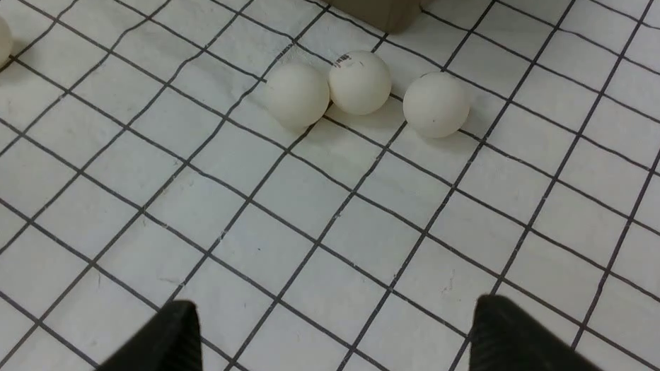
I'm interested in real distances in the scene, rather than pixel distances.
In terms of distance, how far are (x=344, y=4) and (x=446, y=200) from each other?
15.8cm

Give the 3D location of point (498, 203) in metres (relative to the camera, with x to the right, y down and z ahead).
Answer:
(0.100, 0.010, 0.384)

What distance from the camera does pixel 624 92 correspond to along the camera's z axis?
43.1cm

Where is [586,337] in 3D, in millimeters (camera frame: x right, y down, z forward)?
(136, 81, 345)

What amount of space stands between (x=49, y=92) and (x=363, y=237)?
8.74 inches

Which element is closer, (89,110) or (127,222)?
(127,222)

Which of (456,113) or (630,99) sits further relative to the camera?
(630,99)

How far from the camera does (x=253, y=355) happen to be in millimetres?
331

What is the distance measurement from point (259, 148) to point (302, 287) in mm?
94

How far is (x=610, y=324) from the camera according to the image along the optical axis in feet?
1.147

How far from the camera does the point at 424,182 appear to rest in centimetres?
38.8

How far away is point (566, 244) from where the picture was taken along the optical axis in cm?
37.2

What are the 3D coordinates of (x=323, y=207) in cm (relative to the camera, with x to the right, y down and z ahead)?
(-0.4, 1.3, 37.5)

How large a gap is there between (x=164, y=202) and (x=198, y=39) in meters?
0.127

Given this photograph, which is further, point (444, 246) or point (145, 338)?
point (444, 246)

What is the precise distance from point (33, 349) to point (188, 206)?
0.109 metres

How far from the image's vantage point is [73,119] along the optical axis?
399 mm

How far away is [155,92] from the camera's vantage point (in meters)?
0.411

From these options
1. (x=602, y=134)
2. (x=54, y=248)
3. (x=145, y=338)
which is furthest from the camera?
(x=602, y=134)

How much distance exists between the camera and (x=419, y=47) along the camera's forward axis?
44.2 centimetres

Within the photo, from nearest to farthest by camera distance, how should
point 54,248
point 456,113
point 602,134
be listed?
point 54,248 → point 456,113 → point 602,134

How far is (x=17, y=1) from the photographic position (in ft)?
1.461

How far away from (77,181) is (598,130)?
1.063 feet
